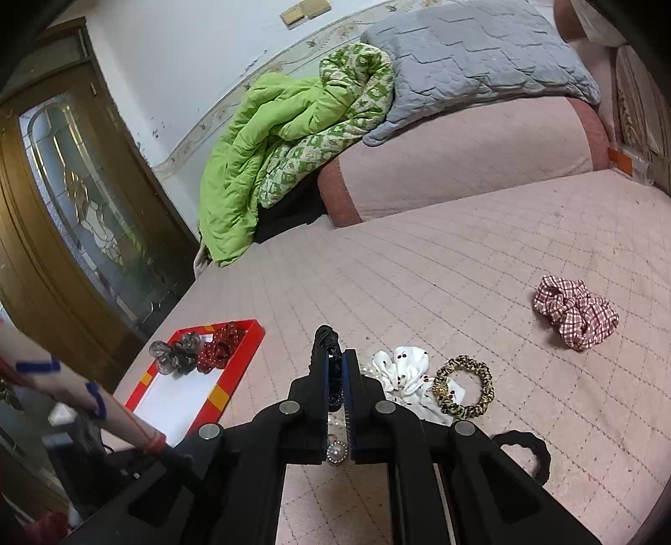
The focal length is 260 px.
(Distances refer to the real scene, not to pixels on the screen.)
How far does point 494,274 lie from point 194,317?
65.3 centimetres

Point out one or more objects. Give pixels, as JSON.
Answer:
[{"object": "dark hair clip", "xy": [325, 340]}]

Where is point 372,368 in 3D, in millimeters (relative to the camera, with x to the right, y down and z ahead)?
(38, 73, 228)

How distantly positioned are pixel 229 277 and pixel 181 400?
41.3cm

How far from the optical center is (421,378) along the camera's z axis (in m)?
0.201

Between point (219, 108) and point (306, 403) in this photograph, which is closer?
point (306, 403)

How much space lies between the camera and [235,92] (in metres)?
0.739

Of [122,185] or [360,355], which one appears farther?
[122,185]

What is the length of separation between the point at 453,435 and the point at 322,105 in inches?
26.24

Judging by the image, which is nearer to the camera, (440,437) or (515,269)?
(440,437)

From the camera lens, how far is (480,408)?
161 mm

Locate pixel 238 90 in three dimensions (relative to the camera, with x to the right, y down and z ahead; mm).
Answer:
(-357, -770, 730)

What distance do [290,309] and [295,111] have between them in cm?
54.3

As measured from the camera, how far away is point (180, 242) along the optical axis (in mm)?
1159

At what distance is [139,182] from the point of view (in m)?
0.945

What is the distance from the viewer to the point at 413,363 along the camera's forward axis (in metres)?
0.209

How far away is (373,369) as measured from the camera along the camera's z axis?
22.8 cm

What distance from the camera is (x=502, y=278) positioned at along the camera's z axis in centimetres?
26.1
